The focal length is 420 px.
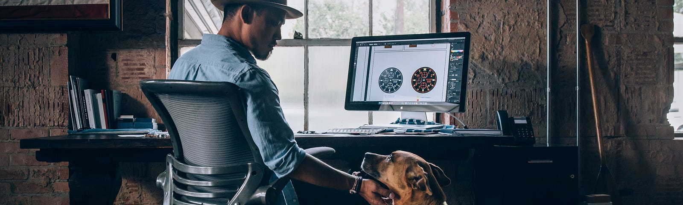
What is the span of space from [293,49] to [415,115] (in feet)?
3.14

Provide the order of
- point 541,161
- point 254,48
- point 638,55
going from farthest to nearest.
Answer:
point 638,55
point 541,161
point 254,48

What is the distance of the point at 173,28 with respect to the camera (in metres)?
2.72

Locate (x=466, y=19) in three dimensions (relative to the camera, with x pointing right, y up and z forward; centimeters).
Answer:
(76, 51, 258)

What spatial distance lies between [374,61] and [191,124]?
1.34 metres

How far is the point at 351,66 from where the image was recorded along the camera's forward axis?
2.33 metres

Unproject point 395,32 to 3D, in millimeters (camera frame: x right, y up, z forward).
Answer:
(351, 460, 2758)

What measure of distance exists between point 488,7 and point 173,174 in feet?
6.90

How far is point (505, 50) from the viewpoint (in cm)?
257

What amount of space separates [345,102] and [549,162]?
3.46 ft

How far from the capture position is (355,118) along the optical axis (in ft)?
9.18

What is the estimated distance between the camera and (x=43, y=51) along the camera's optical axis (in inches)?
95.2

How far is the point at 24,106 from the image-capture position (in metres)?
2.44

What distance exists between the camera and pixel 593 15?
2551 millimetres

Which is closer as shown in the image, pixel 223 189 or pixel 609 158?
pixel 223 189

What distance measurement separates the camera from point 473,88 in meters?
2.57

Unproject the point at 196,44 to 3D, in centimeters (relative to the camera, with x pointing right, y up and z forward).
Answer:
(-95, 38, 275)

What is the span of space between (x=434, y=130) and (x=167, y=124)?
1298 millimetres

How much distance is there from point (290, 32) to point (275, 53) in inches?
6.8

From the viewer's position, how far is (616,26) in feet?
8.35

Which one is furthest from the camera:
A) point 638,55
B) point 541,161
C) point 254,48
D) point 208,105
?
point 638,55

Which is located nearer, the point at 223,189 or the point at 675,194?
the point at 223,189
